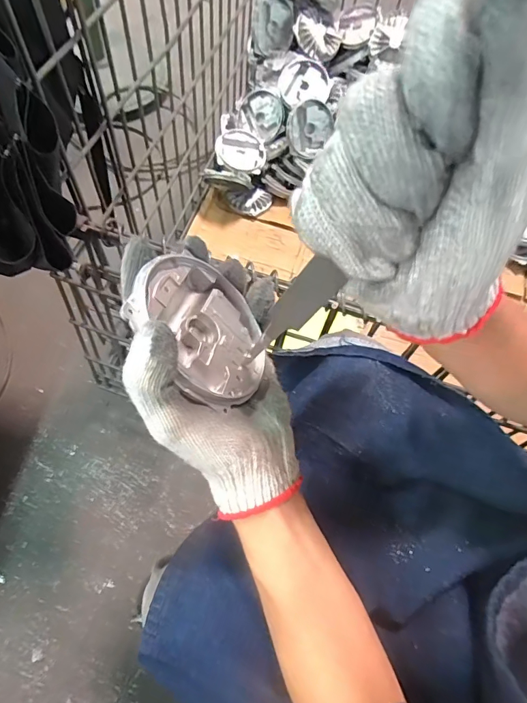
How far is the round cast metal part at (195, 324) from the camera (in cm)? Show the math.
Edge pixels: (146, 262), (255, 394)
Actual span ≈ 11.9 cm
Span in pixels = √((255 − 146)² + (394 − 262)²) = 171 px
Focal length ≈ 410 px
Depth = focal length × actual span ÷ span in pixels = 410 × 11.9 ÷ 171 = 28.5 cm
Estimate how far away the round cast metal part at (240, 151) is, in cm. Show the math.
Edge pixels: (214, 152), (266, 152)
Actual span ≈ 11.4 cm
Span in pixels = 266 − 214 = 52 px
Depth = focal length × actual span ÷ span in pixels = 410 × 11.4 ÷ 52 = 89.9 cm
